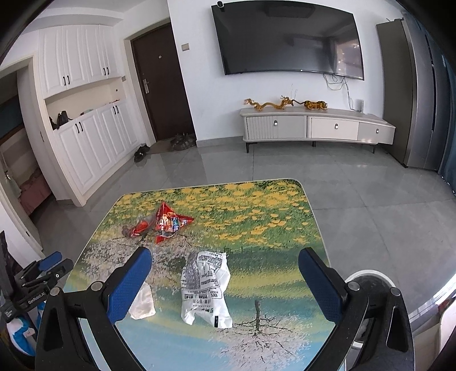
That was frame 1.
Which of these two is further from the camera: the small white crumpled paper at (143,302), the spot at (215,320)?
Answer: the small white crumpled paper at (143,302)
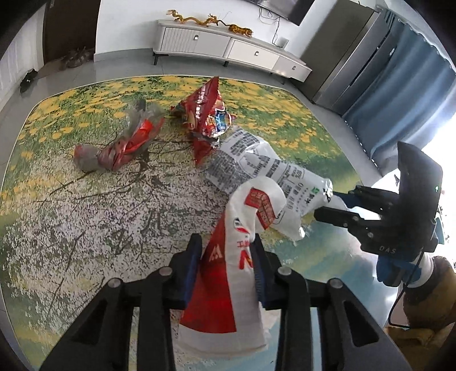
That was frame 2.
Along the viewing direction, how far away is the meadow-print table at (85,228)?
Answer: 10.7 cm
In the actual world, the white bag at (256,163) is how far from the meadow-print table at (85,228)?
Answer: 16.0 cm
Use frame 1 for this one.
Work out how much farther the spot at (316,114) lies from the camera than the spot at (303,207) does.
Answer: 98.9 cm
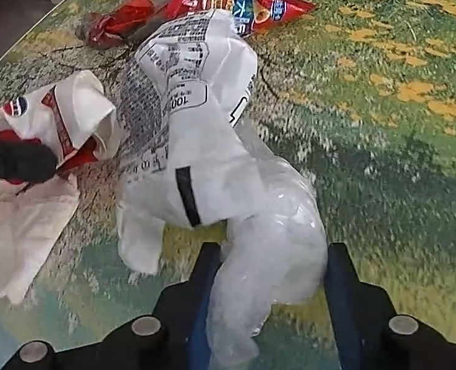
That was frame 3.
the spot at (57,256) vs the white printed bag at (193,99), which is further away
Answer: the spot at (57,256)
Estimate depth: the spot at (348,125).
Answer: 15.6 cm
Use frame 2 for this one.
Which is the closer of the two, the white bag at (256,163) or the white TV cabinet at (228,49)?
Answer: the white bag
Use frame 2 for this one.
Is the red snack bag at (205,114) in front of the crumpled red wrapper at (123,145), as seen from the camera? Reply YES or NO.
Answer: NO
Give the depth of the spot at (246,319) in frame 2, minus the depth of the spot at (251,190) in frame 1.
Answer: -38.0 cm
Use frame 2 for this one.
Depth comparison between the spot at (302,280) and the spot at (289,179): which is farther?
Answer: the spot at (289,179)
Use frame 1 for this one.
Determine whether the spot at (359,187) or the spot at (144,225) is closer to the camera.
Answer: the spot at (144,225)
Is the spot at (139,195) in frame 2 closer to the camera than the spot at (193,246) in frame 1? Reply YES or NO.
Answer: YES
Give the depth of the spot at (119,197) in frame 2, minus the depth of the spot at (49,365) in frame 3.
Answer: 6.2 cm
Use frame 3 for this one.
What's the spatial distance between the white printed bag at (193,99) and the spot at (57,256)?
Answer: 10.2 cm
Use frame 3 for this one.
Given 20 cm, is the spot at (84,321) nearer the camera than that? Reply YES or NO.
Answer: YES
